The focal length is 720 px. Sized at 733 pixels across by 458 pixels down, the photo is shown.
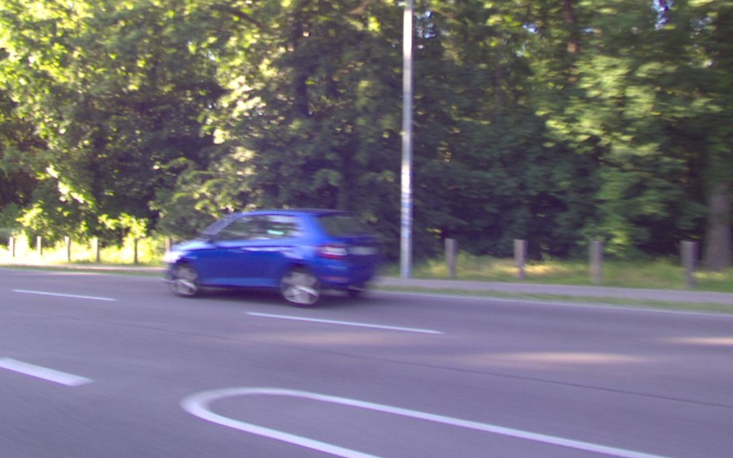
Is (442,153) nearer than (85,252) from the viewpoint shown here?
Yes

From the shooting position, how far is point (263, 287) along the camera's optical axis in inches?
440

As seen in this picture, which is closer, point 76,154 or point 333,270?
point 333,270

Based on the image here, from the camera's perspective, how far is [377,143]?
65.5 ft

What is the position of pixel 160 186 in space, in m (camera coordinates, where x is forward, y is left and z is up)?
(27.45, 8.04, 1.58)

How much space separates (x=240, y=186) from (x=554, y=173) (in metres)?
8.49

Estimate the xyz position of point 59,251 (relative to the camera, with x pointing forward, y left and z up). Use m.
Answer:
(26.79, 11.86, -0.88)

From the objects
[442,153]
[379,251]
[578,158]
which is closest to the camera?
[379,251]

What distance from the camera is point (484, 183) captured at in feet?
65.9

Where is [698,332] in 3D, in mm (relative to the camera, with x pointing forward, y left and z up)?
(8481, -3565, -1088)

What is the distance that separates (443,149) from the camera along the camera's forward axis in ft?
72.6

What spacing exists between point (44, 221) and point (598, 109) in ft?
65.3

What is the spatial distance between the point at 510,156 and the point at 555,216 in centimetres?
199

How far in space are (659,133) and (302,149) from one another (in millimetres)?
8689

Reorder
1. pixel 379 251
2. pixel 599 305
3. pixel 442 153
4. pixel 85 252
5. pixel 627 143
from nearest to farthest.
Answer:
pixel 379 251, pixel 599 305, pixel 627 143, pixel 442 153, pixel 85 252

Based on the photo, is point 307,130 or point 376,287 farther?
point 307,130

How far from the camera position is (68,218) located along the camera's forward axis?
2708cm

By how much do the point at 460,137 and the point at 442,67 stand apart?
6.81ft

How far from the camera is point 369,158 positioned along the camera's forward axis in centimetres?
1913

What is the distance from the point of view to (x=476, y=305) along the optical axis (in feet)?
35.3

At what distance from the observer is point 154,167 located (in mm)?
26739

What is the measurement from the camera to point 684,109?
57.6ft

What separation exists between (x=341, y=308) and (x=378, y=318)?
3.15 ft
